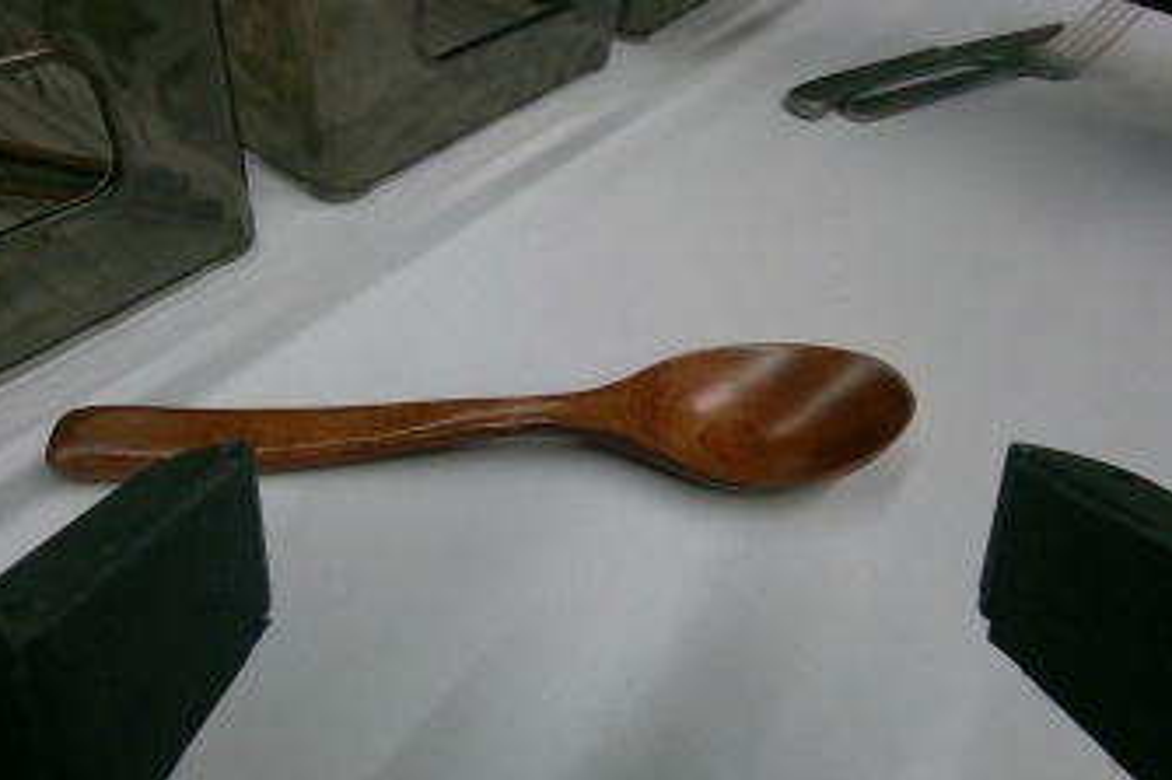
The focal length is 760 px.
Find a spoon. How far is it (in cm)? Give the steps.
Pixel: (753, 414)
Opposite edges: (68, 416), (911, 416)
Apparent size = 911 - 68 = 843 px
Real size: about 18.0 cm
Depth = focal length * real size / apparent size = 760 * 18.0 / 843 = 16.2 cm
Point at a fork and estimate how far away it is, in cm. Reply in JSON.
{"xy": [1068, 54], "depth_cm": 36.4}
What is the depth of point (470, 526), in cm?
15.8
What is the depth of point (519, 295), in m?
0.207
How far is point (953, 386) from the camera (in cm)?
20.8
